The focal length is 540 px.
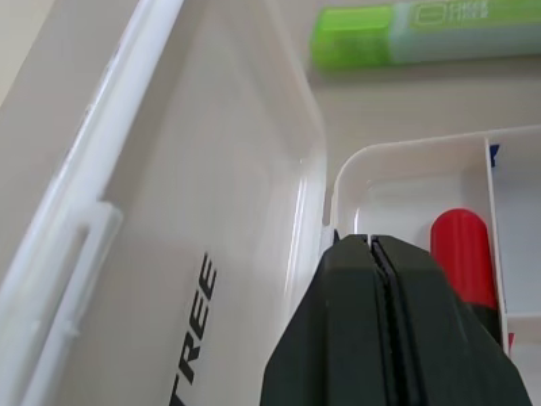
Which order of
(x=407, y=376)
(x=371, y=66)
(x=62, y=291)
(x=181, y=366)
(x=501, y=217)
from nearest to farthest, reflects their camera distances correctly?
(x=407, y=376), (x=62, y=291), (x=181, y=366), (x=501, y=217), (x=371, y=66)

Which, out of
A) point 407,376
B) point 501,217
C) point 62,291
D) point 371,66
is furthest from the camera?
point 371,66

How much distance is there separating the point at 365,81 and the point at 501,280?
113 millimetres

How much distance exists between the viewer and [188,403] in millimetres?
117

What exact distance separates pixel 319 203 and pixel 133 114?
0.329 ft

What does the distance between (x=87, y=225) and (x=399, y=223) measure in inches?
4.56

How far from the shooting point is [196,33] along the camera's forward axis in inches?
4.99

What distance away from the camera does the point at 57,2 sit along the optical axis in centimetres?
40.9

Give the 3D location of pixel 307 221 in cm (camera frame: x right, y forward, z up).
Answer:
(1.3, 18.4, -0.7)

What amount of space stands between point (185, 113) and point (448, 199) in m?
0.094

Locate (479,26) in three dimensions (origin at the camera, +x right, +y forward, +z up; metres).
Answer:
(0.081, 0.201, 0.069)

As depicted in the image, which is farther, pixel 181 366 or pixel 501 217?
pixel 501 217

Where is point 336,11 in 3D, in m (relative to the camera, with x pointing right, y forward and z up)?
(0.030, 0.243, 0.087)

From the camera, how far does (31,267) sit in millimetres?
81

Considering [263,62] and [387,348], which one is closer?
[387,348]

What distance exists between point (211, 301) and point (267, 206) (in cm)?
4.6

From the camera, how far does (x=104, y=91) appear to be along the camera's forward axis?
0.104 metres

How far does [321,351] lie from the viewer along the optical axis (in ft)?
0.209

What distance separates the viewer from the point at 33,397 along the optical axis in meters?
0.068

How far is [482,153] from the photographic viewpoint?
17.8cm

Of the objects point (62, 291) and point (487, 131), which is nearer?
point (62, 291)

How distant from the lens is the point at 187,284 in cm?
12.1

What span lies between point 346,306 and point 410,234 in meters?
0.112
